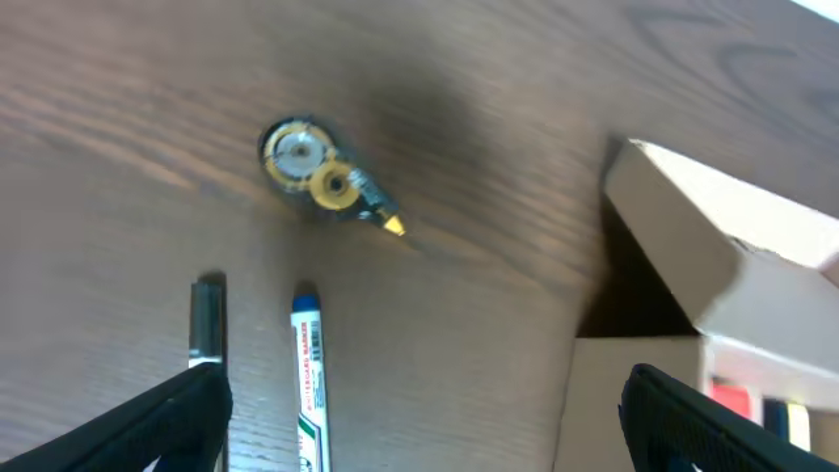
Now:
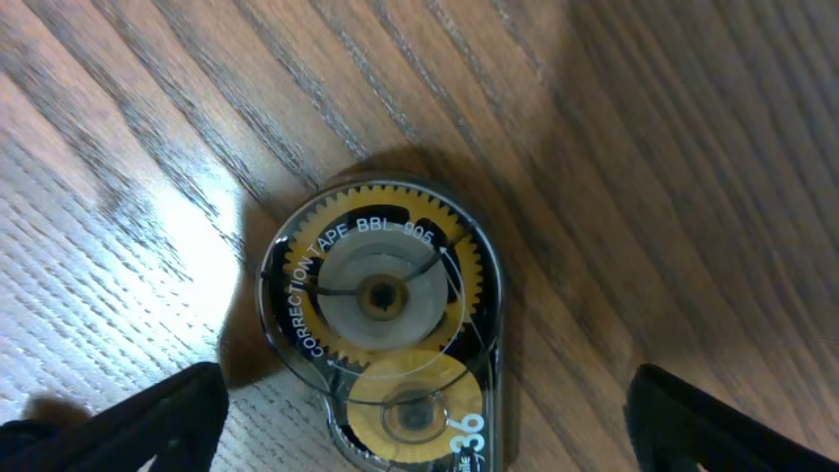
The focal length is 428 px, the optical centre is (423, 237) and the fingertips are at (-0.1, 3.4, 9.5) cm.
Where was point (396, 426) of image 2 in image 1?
[329, 190]
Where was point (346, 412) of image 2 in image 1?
[309, 191]
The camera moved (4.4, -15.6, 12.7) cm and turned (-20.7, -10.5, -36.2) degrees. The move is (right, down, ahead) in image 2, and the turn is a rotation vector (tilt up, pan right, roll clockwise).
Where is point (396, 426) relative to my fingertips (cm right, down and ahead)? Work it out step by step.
Same point in image 1: (329, 190)
Lens distortion: small
Corrected for the turn = (329, 190) rotated by (20.7, 10.5, 36.2) degrees = (500, 3)
Parallax in y = 3 − 426 = -423 px
Pixels from centre = 3 − 237 = -234 px
Depth = (focal length × move down − pixels from centre × move ahead) / parallax = (428 × (-15.6) − (-234) × 12.7) / (-423) = (-6676.8 − (-2971.8)) / (-423) = -3705 / (-423) = 8.8 cm
Right of the camera = (x − centre x) × depth / focal length = (396 − 423) × 8.8 / 428 = -0.6 cm
Down from the camera = (y − centre y) × depth / focal length = (426 − 237) × 8.8 / 428 = 3.9 cm
From the fingertips = (right, down, depth) − fingertips = (-0.6, 3.9, 8.8) − (-0.1, 3.4, 9.5) = (-0.5, 0.5, -0.7) cm
Would the fingertips close on that exact spot? yes
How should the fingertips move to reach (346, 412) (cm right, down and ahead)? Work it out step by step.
Same point in image 1: (309, 191)
Lens distortion: small
Corrected for the turn = (309, 191) rotated by (20.7, 10.5, 36.2) degrees = (481, -9)
Parallax in y = -9 − 412 = -421 px
Pixels from centre = -9 − 237 = -246 px
Depth = (focal length × move down − pixels from centre × move ahead) / parallax = (428 × (-15.6) − (-246) × 12.7) / (-421) = (-6676.8 − (-3124.2)) / (-421) = -3552.6 / (-421) = 8.4 cm
Right of the camera = (x − centre x) × depth / focal length = (346 − 423) × 8.4 / 428 = -1.5 cm
Down from the camera = (y − centre y) × depth / focal length = (412 − 237) × 8.4 / 428 = 3.4 cm
From the fingertips = (right, down, depth) − fingertips = (-1.5, 3.4, 8.4) − (-0.1, 3.4, 9.5) = (-1.4, 0.0, -1.1) cm
Would the fingertips close on that exact spot? yes
